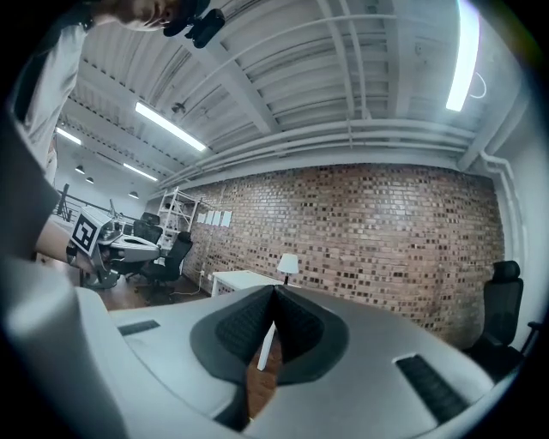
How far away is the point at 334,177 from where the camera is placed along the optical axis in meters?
1.52

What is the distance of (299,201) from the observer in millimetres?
1653

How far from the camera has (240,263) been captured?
1.81 meters

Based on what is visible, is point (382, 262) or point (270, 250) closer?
point (382, 262)

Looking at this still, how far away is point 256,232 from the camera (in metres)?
1.83

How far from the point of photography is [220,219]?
2.27m

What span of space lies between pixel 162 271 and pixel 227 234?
3.723 feet

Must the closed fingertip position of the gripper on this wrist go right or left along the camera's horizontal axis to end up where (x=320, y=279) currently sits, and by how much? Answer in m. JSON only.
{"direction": "right", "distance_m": 0.504}

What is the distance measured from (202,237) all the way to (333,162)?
266.8 cm

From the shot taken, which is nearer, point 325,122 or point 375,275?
point 375,275

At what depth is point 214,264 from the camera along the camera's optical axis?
6.743 ft

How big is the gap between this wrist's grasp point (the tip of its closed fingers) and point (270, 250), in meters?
1.59

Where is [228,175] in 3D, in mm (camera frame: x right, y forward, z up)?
(-954, 2540, 891)

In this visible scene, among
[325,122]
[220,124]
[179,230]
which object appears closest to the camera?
[325,122]

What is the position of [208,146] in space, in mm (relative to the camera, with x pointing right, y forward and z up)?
(-1363, 2324, 1498)

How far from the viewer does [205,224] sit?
2468mm

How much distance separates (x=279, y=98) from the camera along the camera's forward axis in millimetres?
1268

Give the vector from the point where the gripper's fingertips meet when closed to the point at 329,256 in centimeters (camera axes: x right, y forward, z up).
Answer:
(60.6, 120.0, -36.7)

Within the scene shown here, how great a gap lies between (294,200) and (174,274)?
2.02 metres

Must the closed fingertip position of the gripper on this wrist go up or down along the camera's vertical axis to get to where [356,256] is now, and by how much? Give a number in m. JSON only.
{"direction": "down", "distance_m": 0.348}

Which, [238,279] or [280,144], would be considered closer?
[238,279]

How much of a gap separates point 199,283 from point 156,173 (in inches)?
178.37

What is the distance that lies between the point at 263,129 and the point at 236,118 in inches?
22.46

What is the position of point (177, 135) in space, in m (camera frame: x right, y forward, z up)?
(-1.301, 1.327, 1.122)

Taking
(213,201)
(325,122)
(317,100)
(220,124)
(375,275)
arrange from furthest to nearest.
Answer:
(213,201) → (220,124) → (325,122) → (317,100) → (375,275)

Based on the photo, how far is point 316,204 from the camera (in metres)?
1.54

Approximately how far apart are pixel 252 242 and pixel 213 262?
918 mm
